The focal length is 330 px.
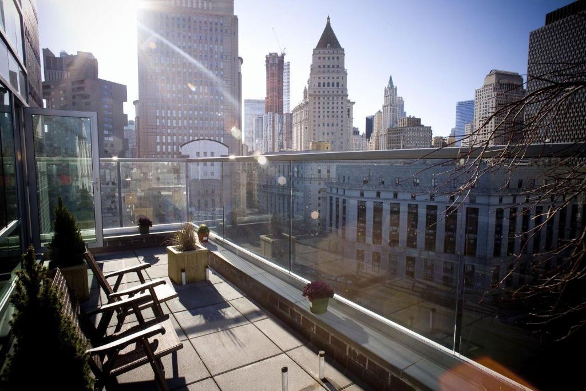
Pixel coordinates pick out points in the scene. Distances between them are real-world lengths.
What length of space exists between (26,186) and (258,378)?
3.98 metres

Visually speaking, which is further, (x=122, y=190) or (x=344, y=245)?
(x=122, y=190)

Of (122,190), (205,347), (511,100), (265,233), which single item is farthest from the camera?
(122,190)

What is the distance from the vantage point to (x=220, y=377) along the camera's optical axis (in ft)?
8.23

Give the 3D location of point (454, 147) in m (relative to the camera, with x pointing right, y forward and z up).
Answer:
(1.04, 2.10, 0.31)

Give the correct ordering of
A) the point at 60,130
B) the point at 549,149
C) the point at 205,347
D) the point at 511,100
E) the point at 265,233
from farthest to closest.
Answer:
the point at 60,130 > the point at 265,233 > the point at 205,347 > the point at 549,149 > the point at 511,100

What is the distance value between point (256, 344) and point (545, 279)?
2362 mm

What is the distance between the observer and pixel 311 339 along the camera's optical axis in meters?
2.97

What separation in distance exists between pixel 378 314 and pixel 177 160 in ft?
18.4

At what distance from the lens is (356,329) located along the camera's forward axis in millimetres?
2662

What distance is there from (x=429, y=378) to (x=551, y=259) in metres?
1.02

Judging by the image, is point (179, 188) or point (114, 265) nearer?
point (114, 265)

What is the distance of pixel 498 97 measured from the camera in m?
1.57

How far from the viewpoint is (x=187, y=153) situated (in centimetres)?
5762

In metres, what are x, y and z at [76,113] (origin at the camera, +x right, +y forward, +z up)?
(-3.52, 5.30, 1.33)

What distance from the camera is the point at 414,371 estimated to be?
2.11m

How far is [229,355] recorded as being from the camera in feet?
9.18

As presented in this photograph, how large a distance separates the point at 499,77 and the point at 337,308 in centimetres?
224

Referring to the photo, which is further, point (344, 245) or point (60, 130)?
point (60, 130)

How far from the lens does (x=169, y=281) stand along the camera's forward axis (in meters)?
4.56

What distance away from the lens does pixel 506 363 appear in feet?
6.68

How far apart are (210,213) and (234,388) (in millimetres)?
4278

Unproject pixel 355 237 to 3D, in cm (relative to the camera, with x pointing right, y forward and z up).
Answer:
(63, 329, -43)
